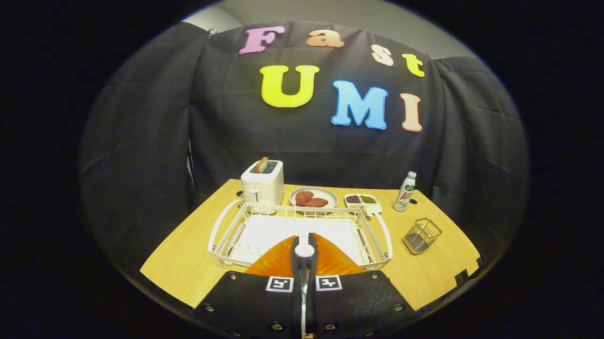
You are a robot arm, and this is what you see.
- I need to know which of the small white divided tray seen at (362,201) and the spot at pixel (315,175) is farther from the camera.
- The spot at pixel (315,175)
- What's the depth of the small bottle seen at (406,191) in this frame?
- 53.3 cm
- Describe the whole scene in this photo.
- A gripper with orange fingers reaches over a light wooden table holding a white dish rack, a toaster, a plate of reddish-brown food, a small divided tray, a bottle and a wire basket. Behind the table hangs a black curtain decorated with large colourful letters.
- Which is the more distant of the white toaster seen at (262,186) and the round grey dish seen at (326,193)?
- The round grey dish
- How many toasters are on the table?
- Just one
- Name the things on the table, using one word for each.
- Toaster, rack, plate, food, tray, bottle, basket
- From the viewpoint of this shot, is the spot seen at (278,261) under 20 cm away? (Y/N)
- Y
